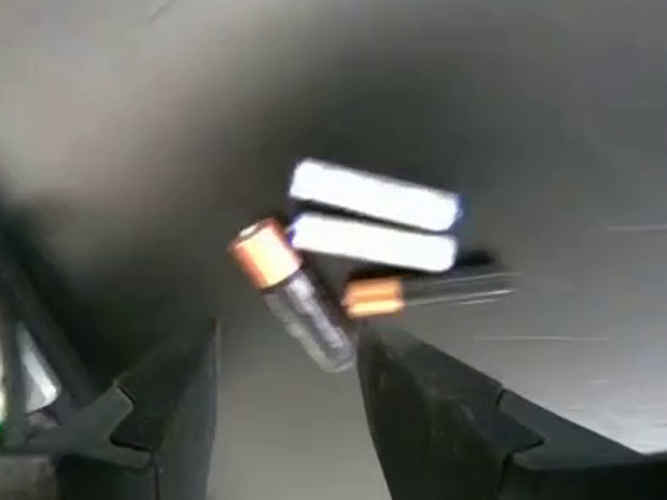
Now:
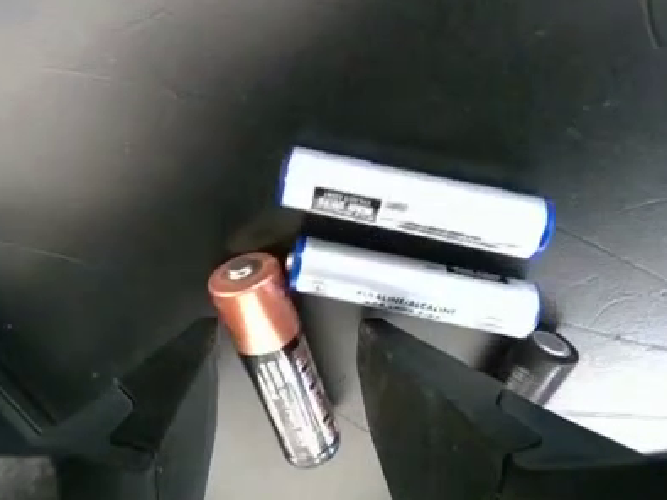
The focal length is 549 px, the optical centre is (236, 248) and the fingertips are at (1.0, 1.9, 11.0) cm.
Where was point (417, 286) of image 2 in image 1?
[375, 242]
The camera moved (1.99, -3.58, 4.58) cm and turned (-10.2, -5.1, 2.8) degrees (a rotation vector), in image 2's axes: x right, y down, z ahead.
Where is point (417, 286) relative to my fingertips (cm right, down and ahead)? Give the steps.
Same point in image 1: (375, 242)
Lens distortion: small
With the camera's turn undone = (375, 242) rotated by (10.2, 5.1, -2.8) degrees = (429, 133)
Shift in y = 133 - 286 = -153 px
Pixels from centre = 133 - 248 = -115 px
Depth = (focal length * move down - pixels from centre * move ahead) / shift = (549 * (-3.58) - (-115) * 4.58) / (-153) = (-1965.42 - (-526.7)) / (-153) = -1438.72 / (-153) = 9.4 cm
Right of the camera = (x - centre x) * depth / focal length = (417 - 236) * 9.4 / 549 = 3.1 cm
Down from the camera = (y - centre y) * depth / focal length = (286 - 248) * 9.4 / 549 = 0.7 cm
Offset = (right, down, depth) - fingertips = (3.1, 0.7, 9.4) - (1.0, 1.9, 11.0) = (2.1, -1.2, -1.6) cm
Would the fingertips close on that exact spot? maybe
